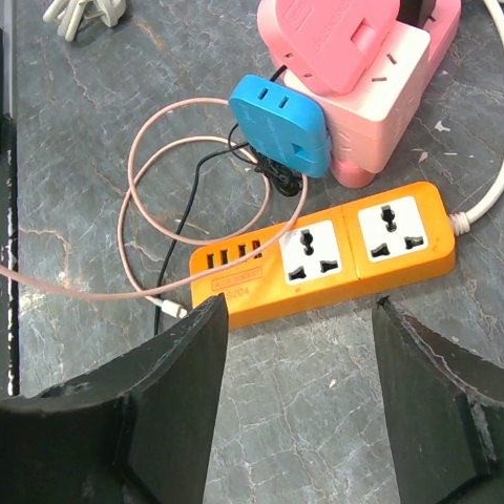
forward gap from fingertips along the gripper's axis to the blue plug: 4.7 inches
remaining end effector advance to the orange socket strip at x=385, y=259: 3.0 inches
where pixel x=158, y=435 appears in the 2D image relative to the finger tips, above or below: below
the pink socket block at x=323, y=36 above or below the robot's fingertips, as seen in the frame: above
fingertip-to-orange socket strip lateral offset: right by 1.8 inches
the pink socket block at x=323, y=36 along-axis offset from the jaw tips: 4.9 inches
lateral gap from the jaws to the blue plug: left by 0.4 inches
